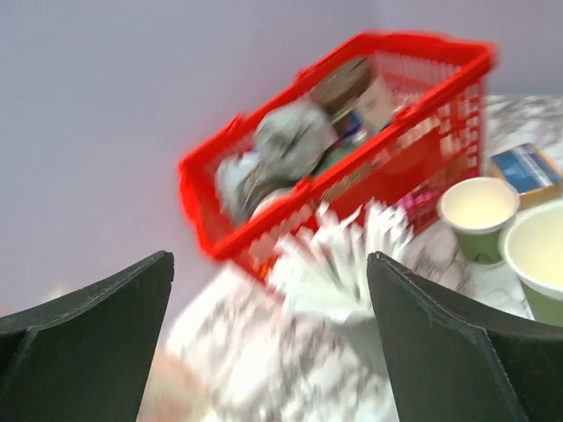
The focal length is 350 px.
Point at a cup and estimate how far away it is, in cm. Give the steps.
Position in the image: (478, 207)
Endpoints: (463, 253), (487, 177)
Size in pixels = √((487 − 463)² + (253 − 177)²) = 80 px
Real size ≈ 11.0 cm
Distance from the camera = focal length × real size ÷ size in pixels = 350 × 11.0 ÷ 80 = 48.1 cm
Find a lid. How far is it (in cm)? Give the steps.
Position in the image: (348, 81)
Endpoints: (318, 103), (369, 66)
Size in pixels = √((369 − 318)² + (103 − 66)²) = 63 px
Real size ≈ 10.3 cm
Distance from the camera = focal length × real size ÷ size in pixels = 350 × 10.3 ÷ 63 = 57.2 cm
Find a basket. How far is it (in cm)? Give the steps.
Position in the image: (428, 149)
Endpoints: (204, 251), (494, 65)
Size in pixels = √((494 − 204)² + (251 − 65)²) = 345 px
Real size ≈ 42.7 cm
Distance from the camera = focal length × real size ÷ size in pixels = 350 × 42.7 ÷ 345 = 43.3 cm
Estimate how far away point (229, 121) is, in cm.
69.3
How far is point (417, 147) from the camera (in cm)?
45.9
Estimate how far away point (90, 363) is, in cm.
8.6
